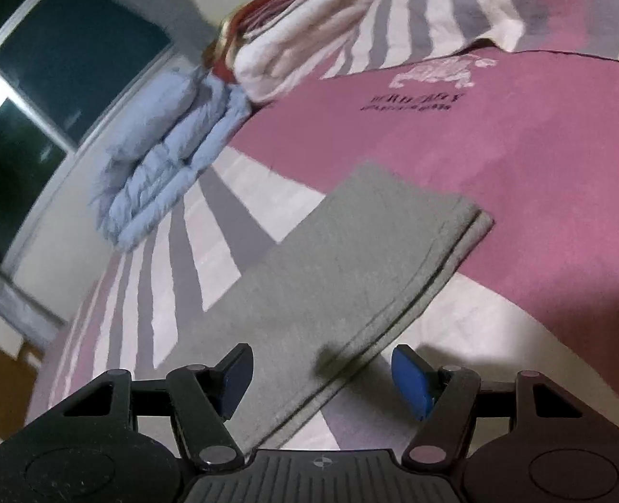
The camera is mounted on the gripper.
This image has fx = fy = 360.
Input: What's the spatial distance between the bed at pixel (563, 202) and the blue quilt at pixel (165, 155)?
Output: 895 millimeters
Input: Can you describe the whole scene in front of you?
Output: I'm looking at a bed covered with a pink, white and grey sheet that has stripes and some printed lettering. A grey cloth lies on it in front of my gripper, with a light blue padded bundle and some other bedding further back. Behind the bed, on the left, there's a pale wall with a dark window, and the view is tilted.
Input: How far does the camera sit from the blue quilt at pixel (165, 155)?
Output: 859 millimeters
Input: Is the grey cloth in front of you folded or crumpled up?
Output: Folded.
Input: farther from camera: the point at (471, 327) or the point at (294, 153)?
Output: the point at (294, 153)
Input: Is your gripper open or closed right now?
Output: It's open.
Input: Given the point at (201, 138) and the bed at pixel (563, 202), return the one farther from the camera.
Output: the point at (201, 138)
